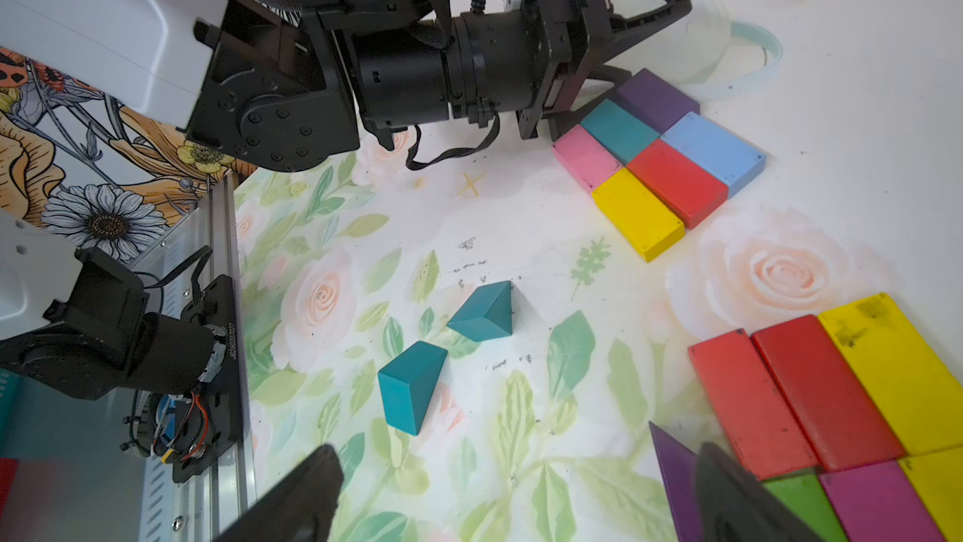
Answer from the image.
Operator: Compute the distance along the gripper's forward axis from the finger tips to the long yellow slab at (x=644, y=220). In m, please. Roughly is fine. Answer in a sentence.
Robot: To be level with the long yellow slab at (x=644, y=220), the gripper must still advance 0.16 metres.
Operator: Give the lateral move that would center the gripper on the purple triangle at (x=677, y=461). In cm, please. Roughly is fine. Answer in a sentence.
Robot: The TCP must translate sideways to align with the purple triangle at (x=677, y=461), by 7 centimetres right.
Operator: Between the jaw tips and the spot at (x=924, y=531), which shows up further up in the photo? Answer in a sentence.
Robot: In the photo, the jaw tips appear further up.
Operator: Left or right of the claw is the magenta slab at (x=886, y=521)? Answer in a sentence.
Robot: Relative to the gripper, the magenta slab at (x=886, y=521) is on the right.
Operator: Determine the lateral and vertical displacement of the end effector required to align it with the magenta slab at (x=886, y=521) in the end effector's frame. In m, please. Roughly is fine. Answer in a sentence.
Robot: To line the gripper up with the magenta slab at (x=886, y=521) in its own frame, it should move 0.14 metres right and 0.06 metres down.
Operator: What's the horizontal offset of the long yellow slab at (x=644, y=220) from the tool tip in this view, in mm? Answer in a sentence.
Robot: Measured sideways from the fingers, the position of the long yellow slab at (x=644, y=220) is 82 millimetres right.
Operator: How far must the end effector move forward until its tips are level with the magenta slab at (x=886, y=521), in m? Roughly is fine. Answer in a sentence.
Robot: Only counting the approach direction, the magenta slab at (x=886, y=521) is forward of the fingertip plane by 0.02 metres.
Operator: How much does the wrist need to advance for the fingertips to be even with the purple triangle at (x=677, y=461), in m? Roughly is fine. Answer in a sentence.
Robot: The remaining forward travel before the fingers are even with the purple triangle at (x=677, y=461) is 0.05 metres.
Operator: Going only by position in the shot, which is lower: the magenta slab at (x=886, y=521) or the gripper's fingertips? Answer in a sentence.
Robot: In the shot, the magenta slab at (x=886, y=521) appears lower than the gripper's fingertips.
